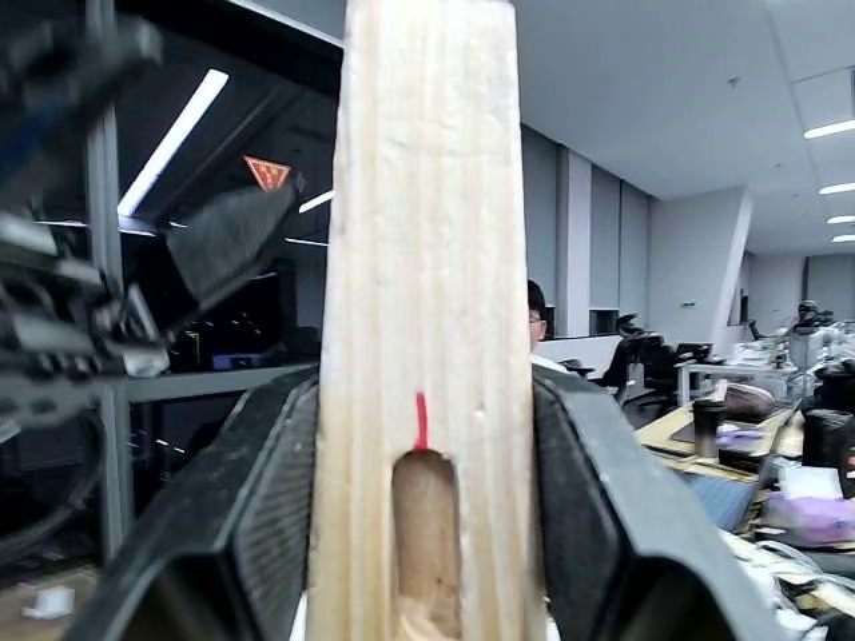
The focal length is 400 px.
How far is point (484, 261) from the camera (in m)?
0.083
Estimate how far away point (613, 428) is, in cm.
6.3
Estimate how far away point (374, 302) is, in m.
0.080
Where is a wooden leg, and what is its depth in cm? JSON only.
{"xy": [422, 554], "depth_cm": 7.2}
